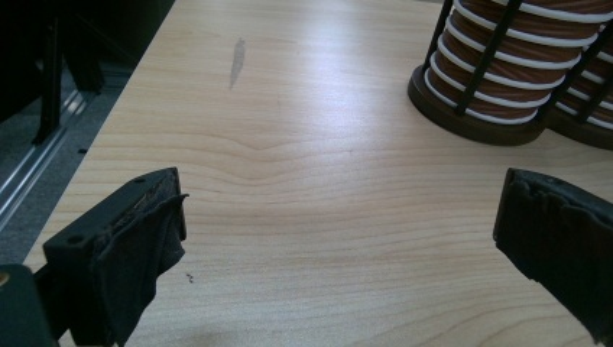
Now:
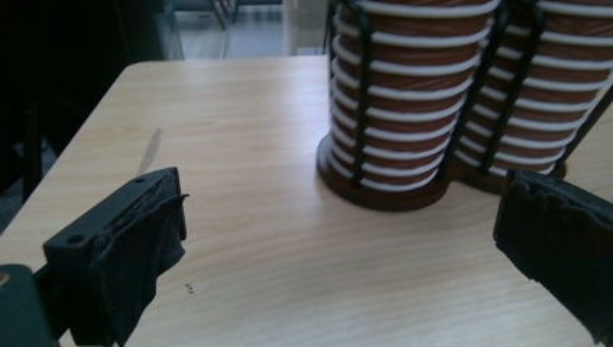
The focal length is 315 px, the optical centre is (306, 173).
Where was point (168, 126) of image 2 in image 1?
[249, 38]
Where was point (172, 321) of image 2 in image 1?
[299, 204]
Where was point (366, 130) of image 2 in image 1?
[493, 52]
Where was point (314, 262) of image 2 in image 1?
[423, 175]
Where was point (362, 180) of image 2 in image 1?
[465, 109]
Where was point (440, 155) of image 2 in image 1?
[548, 94]
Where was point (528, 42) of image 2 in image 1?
out of view
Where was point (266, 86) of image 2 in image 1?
[339, 16]
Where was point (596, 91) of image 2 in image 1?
out of view
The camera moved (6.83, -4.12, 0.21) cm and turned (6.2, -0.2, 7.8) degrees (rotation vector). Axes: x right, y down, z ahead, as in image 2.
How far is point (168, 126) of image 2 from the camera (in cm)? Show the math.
Match in image 1: (249, 38)
Lens distortion: small
Without the rotation = (249, 38) rotated by (-6.2, 0.2, -7.8) degrees = (237, 85)
Disparity in x = 237 - 168 = 69 px
Pixels from centre = 237 - 306 = -69 px
Depth = (focal length × move right - pixels from centre × move ahead) / disparity = (315 × 6.83 - (-69) × 0.21) / 69 = (2151.45 - (-14.49)) / 69 = 2165.94 / 69 = 31.4 cm
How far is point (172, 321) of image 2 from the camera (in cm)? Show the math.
Match in image 1: (299, 204)
Lens distortion: small
Without the rotation = (299, 204) rotated by (-6.2, 0.2, -7.8) degrees = (307, 239)
Disparity in x = 307 - 172 = 135 px
Pixels from centre = 307 - 306 = 1 px
Depth = (focal length × move right - pixels from centre × move ahead) / disparity = (315 × 6.83 - 1 × 0.21) / 135 = (2151.45 - 0.21) / 135 = 2151.24 / 135 = 15.9 cm
